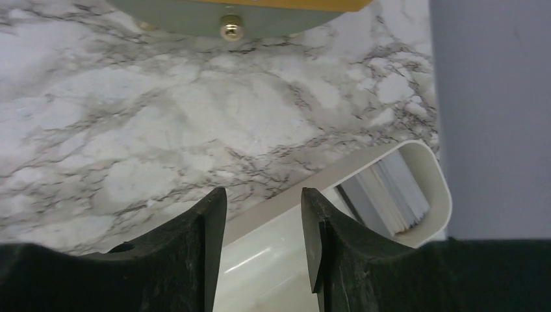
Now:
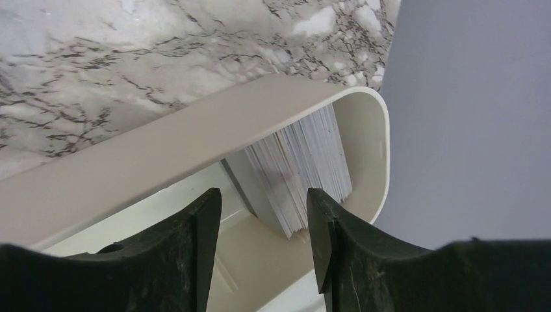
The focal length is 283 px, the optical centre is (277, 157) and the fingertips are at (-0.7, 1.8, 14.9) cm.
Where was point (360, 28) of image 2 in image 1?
[411, 114]
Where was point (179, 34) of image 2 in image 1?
[315, 136]
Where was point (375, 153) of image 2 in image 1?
[436, 179]
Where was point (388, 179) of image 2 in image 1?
[450, 198]
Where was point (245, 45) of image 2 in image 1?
[346, 135]
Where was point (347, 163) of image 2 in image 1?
[419, 187]
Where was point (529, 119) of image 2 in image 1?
out of view
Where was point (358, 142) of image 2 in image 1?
[423, 174]
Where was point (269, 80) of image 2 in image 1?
[361, 151]
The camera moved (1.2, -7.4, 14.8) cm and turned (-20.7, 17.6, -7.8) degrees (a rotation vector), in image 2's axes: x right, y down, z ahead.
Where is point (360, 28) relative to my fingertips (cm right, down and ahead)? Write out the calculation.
Same point in image 1: (411, 114)
Lens distortion: small, but the parallax is too slight for a reliable depth
Estimated depth ~ 23.0 cm
Right of the camera = (x - centre x) * depth / focal length = (360 - 277) * 23.0 / 283 = 6.7 cm
Down from the camera = (y - centre y) * depth / focal length = (28 - 157) * 23.0 / 283 = -10.5 cm
From the fingertips = (right, down, depth) - fingertips = (6.7, -10.5, 23.0) - (-0.7, 1.8, 14.9) = (7.4, -12.3, 8.1) cm
Between the fingers? no
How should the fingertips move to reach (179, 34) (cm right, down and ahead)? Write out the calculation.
Same point in image 1: (315, 136)
Lens distortion: small
With the camera's turn undone = (315, 136) rotated by (20.7, -17.6, 7.8) degrees = (236, 24)
Shift in x = 236 - 179 = 57 px
Pixels from centre = 236 - 277 = -41 px
Depth = (focal length * move right - pixels from centre * move ahead) / shift = (283 * 1.2 - (-41) * 14.8) / 57 = (339.6 - (-606.8)) / 57 = 946.4 / 57 = 16.6 cm
Right of the camera ~ -5.9 cm
Down from the camera ~ -7.3 cm
From the fingertips = (right, down, depth) - fingertips = (-5.9, -7.3, 16.6) - (-0.7, 1.8, 14.9) = (-5.2, -9.1, 1.7) cm
Between the fingers? no
